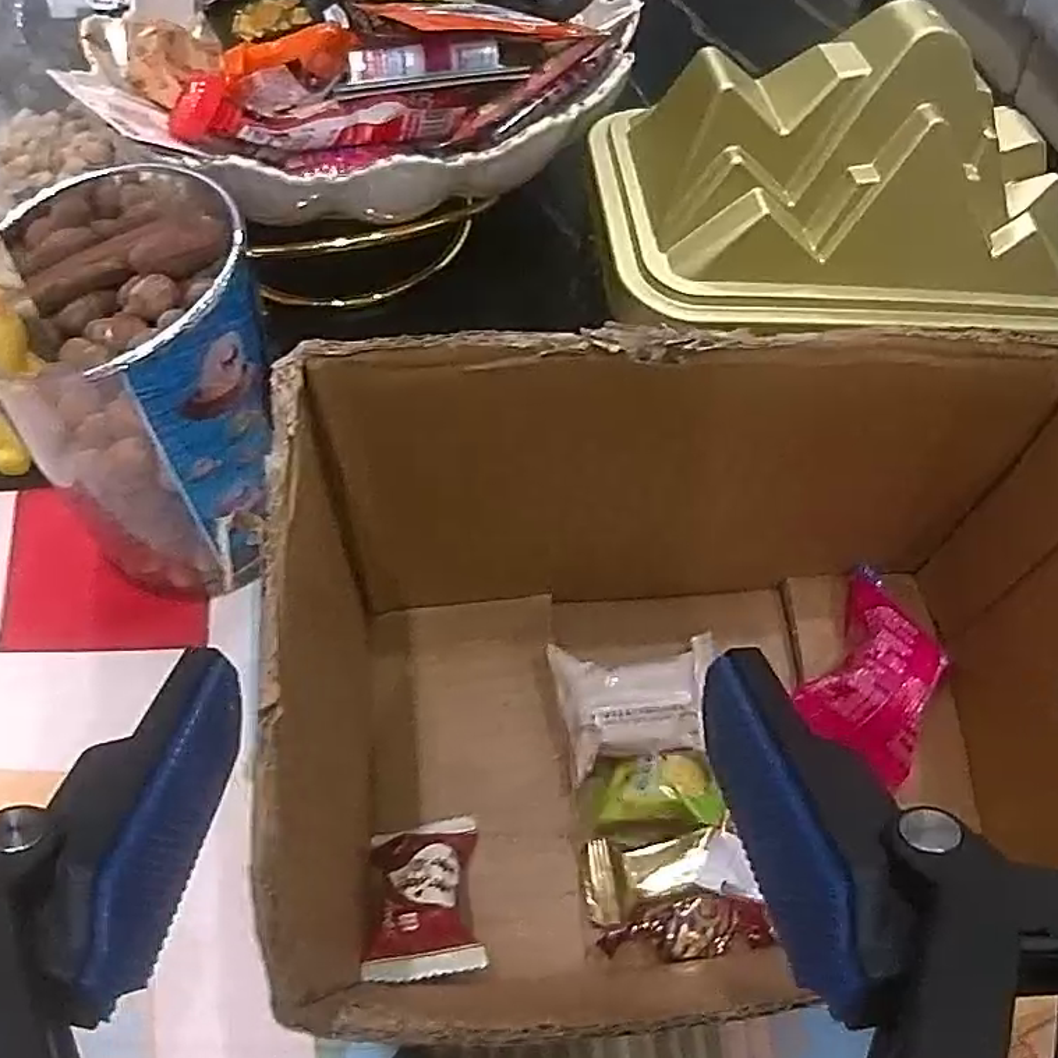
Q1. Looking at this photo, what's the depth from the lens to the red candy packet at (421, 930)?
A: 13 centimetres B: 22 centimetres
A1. B

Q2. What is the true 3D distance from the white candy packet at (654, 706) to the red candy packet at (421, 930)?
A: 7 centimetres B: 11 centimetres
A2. B

